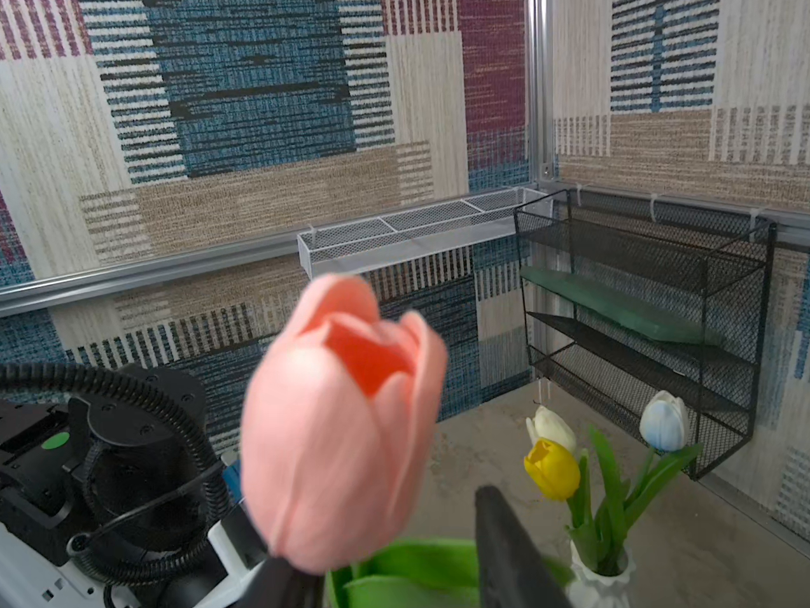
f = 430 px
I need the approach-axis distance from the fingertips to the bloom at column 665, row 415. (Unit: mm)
Approx. 197 millimeters.
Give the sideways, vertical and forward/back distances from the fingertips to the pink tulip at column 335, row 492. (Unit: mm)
Approximately 11 millimeters to the left, 27 millimeters up and 15 millimeters back.
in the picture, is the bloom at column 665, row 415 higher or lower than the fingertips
The bloom at column 665, row 415 is higher in the picture.
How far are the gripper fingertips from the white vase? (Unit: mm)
About 381 millimeters straight-line.
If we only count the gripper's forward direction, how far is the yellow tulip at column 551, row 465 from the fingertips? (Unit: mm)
Around 153 millimeters to go.
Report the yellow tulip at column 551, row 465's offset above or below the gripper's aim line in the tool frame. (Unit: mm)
The TCP, moving up or down in the gripper's own frame to center on the yellow tulip at column 551, row 465, needs to go 162 millimeters down.
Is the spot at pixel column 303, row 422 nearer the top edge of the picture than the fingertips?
Yes.
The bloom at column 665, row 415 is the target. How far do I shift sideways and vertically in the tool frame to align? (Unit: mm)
In the gripper frame, pointing the fingers straight at the bloom at column 665, row 415 calls for a shift of 207 millimeters to the right and 159 millimeters down.
